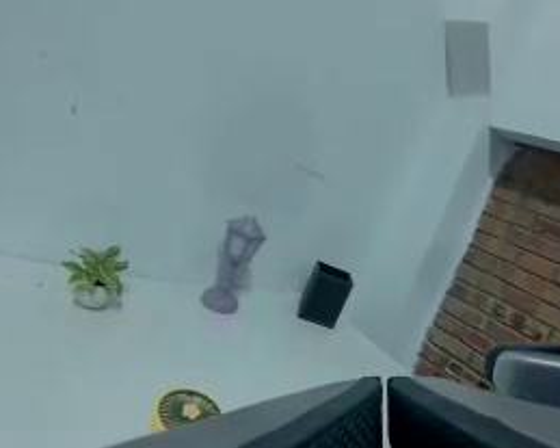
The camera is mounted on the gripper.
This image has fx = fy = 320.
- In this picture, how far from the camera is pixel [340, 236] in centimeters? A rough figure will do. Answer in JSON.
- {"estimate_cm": 84}
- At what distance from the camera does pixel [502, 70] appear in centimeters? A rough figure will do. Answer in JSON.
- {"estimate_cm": 72}
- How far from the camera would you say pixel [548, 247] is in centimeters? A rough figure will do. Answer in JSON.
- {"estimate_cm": 71}
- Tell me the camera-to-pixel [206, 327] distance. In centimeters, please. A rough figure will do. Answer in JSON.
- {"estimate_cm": 56}
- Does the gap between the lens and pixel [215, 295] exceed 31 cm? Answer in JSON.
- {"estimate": true}
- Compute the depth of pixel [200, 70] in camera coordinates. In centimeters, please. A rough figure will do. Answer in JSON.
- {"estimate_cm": 55}
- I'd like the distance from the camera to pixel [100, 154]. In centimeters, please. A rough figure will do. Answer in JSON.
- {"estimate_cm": 53}
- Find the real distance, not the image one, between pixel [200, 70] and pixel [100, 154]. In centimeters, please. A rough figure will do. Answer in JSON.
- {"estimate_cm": 21}
